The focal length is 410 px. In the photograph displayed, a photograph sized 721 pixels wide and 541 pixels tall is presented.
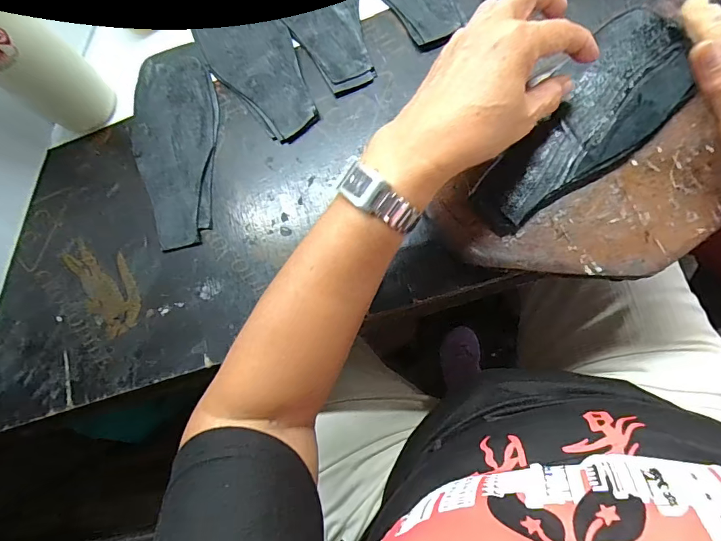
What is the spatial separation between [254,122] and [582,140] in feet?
0.906

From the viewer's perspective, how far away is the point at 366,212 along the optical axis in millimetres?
238

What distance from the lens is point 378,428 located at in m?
0.431

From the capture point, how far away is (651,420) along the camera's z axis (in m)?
0.245

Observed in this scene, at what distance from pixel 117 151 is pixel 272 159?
0.500ft

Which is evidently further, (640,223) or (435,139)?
(640,223)

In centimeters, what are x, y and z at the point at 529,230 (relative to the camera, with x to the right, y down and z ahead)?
(12.6, -2.9, 30.6)

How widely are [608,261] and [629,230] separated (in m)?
0.027

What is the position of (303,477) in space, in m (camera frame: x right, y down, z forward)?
(-0.033, 0.120, 0.240)

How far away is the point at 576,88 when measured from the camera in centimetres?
31.1

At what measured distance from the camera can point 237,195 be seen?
0.371 metres

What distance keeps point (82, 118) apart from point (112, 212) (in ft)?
0.306

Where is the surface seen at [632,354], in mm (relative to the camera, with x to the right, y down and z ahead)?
(248, 77, 378)

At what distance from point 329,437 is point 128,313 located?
0.708ft

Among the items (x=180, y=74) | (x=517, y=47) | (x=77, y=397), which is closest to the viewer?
(x=517, y=47)

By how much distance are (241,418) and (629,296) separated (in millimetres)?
356

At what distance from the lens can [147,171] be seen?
15.20 inches

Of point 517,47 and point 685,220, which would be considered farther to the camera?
point 685,220

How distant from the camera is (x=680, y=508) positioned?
0.168m

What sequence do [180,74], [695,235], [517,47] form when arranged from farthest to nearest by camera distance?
[180,74] → [695,235] → [517,47]

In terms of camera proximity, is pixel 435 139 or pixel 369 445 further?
pixel 369 445

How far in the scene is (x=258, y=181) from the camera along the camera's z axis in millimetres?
371

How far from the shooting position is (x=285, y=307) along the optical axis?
24.4cm
